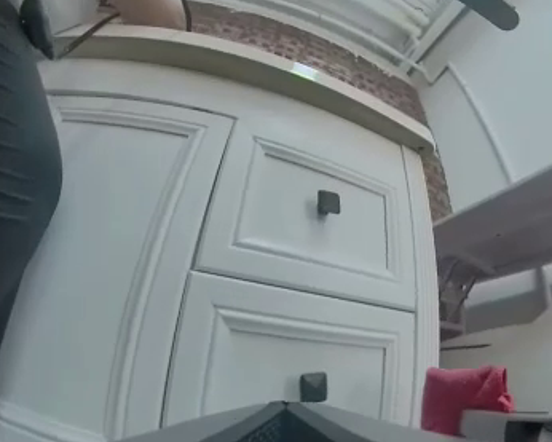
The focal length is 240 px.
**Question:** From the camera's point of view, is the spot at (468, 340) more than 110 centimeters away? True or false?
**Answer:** false

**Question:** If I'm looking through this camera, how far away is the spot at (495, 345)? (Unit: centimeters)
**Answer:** 39.7

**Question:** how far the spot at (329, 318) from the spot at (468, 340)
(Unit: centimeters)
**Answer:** 55.5

